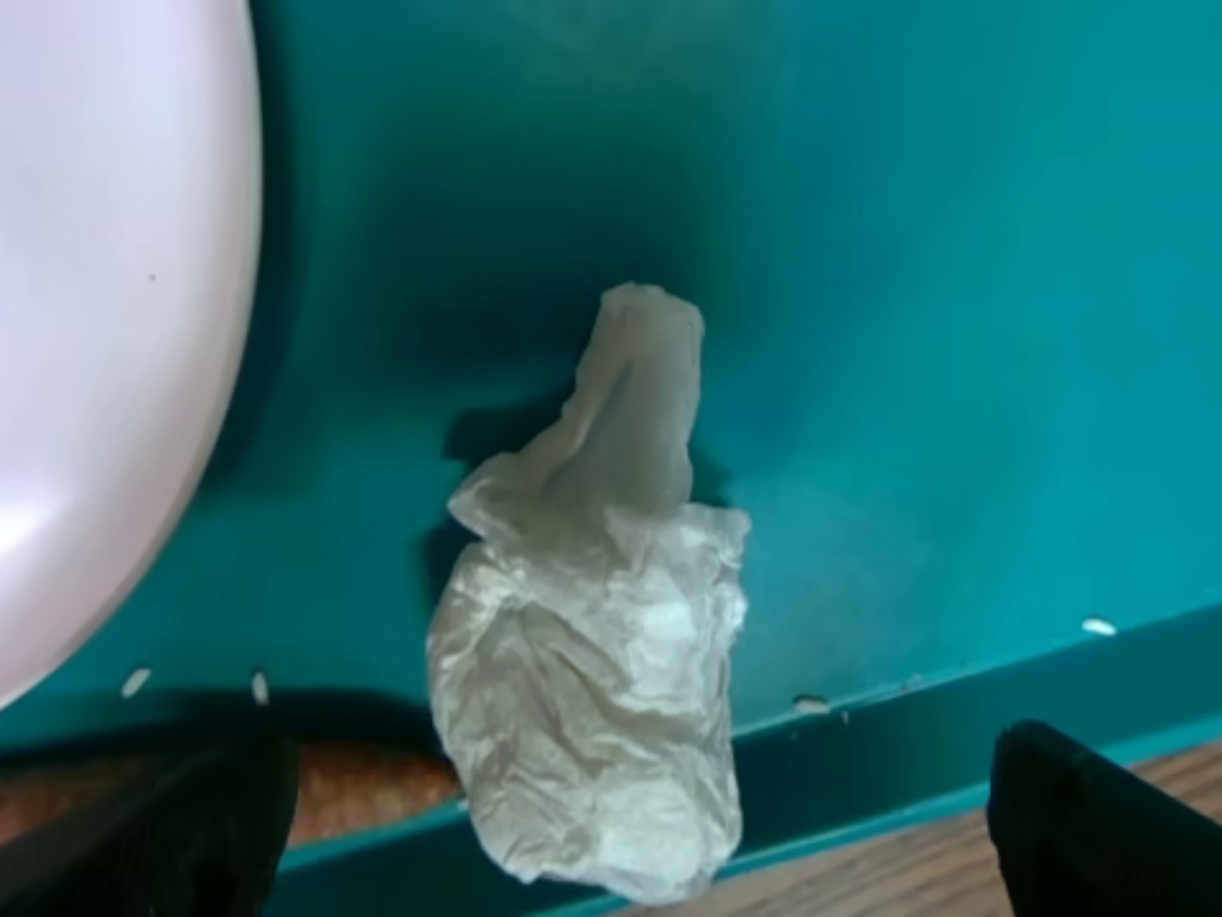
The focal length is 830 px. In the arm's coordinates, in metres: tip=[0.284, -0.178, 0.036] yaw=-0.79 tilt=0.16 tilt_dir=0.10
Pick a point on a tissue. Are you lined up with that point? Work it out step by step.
Tissue: pixel (589, 612)
Where the gripper would land: (625, 660)
Offset right in the picture ~ -0.005 m
Offset up in the picture ~ 0.006 m
Picture right, in the arm's axes = (cos(yaw), sin(yaw)) = (cos(-0.79), sin(-0.79)) = (0.704, -0.710)
Picture up, in the arm's axes = (-sin(yaw), cos(yaw)) = (0.710, 0.704)
Move = offset right * picture right + offset up * picture up = -0.005 * (0.704, -0.710) + 0.006 * (0.710, 0.704) = (0.001, 0.008) m
New position = tip + move = (0.284, -0.178) + (0.001, 0.008) = (0.285, -0.170) m
Length of the move = sqrt(0.001**2 + 0.008**2) = 0.008 m
Lined up (within 0.02 m)? 0.008 < 0.02, so yes
